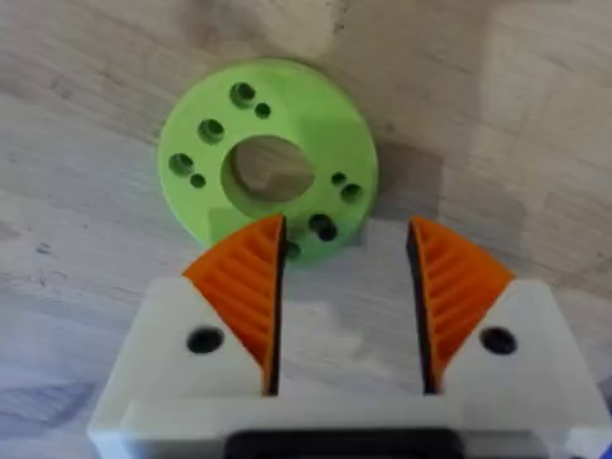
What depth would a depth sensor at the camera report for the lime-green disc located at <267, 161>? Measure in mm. The lime-green disc located at <267, 161> sits about 206mm away.
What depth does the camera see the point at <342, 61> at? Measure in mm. The camera is 183mm from the point at <342, 61>.
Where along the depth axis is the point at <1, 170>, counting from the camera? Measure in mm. About 216mm.
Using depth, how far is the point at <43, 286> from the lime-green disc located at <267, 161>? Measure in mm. About 136mm apart.
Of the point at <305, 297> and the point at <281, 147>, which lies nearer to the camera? That's the point at <281, 147>.
